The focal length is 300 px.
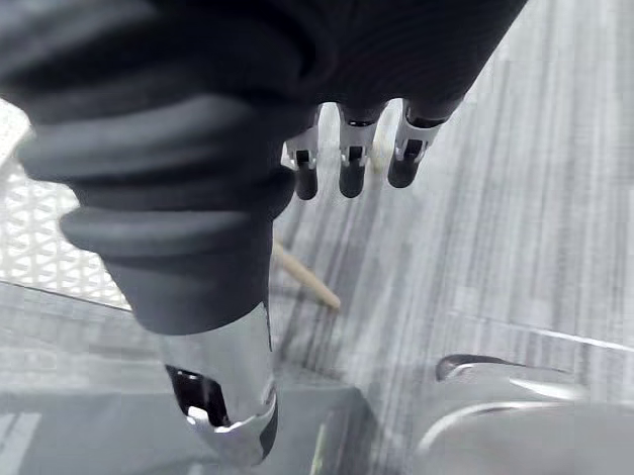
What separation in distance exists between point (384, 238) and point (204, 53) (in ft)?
2.123

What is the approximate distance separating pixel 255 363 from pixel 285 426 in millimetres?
336

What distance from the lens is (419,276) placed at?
0.606 metres

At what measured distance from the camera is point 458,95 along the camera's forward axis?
8.9 centimetres

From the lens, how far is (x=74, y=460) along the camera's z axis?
14.1cm

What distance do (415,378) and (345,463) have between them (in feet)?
0.634

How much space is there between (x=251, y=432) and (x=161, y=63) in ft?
0.244

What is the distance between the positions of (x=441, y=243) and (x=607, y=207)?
0.268 m

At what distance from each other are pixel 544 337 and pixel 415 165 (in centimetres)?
49.6

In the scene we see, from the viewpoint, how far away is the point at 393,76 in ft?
0.237

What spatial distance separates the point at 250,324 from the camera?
6.0cm

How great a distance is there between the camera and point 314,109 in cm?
6.7

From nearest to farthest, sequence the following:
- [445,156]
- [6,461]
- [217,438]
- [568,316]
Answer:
[217,438]
[6,461]
[568,316]
[445,156]

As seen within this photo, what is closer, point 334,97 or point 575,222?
point 334,97

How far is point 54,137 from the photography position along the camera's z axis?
0.044 meters

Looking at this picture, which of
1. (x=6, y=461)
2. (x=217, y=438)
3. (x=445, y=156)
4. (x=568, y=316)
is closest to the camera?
(x=217, y=438)

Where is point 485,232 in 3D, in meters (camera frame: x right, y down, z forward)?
(0.320, -0.008, 0.593)

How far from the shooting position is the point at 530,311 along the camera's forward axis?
1.694ft

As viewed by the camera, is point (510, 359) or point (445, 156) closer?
point (510, 359)

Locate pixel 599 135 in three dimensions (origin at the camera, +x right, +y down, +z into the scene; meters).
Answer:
(0.523, -0.188, 0.586)

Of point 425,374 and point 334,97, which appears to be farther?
point 425,374

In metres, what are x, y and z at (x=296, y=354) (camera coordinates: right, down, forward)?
(-0.044, 0.248, 0.638)

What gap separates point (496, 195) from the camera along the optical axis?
0.614 m
